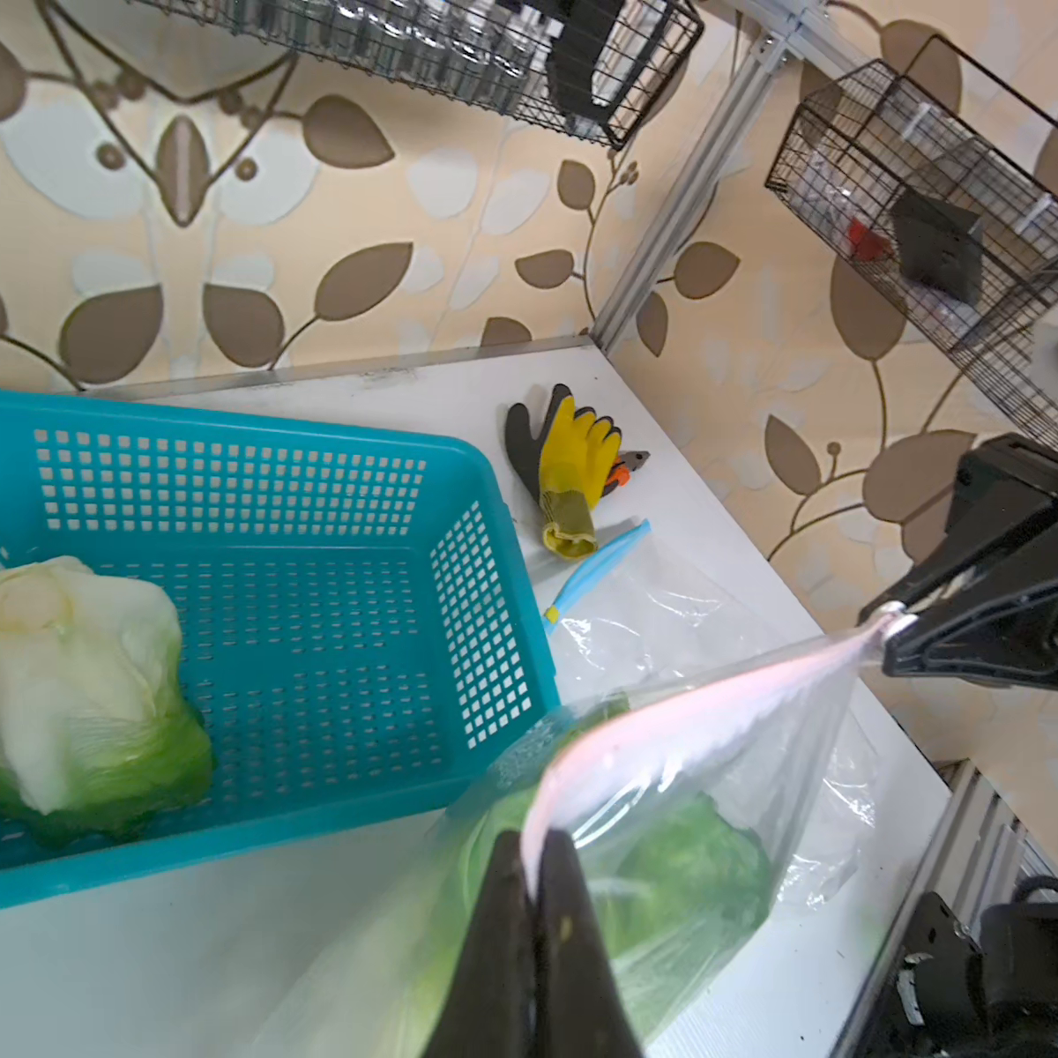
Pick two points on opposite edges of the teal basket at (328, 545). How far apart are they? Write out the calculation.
Actual span ≈ 26.9 cm
Edge pixels: (64, 397), (171, 867)
Apparent span = √((171 − 64)² + (867 − 397)²) = 482 px
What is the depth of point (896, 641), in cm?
22.5
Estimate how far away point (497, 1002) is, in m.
0.063
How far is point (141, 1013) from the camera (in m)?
0.306
